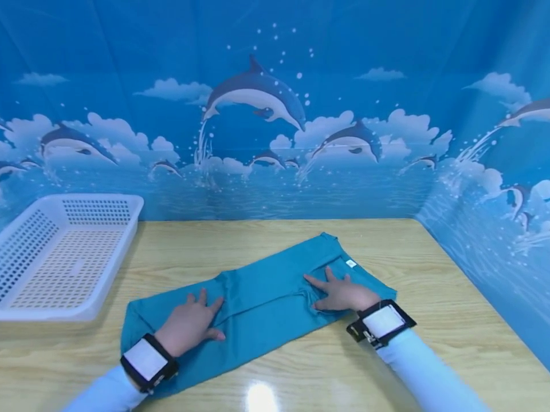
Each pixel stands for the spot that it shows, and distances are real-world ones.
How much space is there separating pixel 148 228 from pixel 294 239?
1.271 ft

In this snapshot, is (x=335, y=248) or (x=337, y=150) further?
(x=335, y=248)

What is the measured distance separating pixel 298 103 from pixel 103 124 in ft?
1.249

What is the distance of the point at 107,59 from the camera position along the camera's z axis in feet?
1.354

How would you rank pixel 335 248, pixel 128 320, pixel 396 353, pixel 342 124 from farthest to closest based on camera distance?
pixel 335 248 → pixel 342 124 → pixel 128 320 → pixel 396 353

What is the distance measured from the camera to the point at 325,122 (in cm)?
54.9

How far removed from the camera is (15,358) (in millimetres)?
409

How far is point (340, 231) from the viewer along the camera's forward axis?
757 mm

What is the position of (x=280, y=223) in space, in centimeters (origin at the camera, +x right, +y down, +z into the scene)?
(1.5, 5.5, 76.1)

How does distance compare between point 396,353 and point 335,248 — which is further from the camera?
point 335,248

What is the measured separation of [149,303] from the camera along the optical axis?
514 millimetres

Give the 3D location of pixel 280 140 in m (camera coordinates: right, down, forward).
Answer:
(0.010, -0.149, 0.561)

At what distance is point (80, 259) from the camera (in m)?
0.583

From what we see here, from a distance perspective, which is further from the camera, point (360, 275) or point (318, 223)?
point (318, 223)

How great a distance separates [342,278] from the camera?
610 mm

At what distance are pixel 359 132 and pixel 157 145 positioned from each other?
0.416m

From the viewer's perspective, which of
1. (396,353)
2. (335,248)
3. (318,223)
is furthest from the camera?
(318,223)

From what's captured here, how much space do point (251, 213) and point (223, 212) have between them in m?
0.076

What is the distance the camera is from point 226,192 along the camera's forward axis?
0.662m

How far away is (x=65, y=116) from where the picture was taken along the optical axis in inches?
18.95

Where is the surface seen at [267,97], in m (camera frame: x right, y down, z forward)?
(-0.015, -0.216, 0.492)

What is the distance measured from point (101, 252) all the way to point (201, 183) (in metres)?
0.304

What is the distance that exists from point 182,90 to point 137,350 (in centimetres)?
46.0
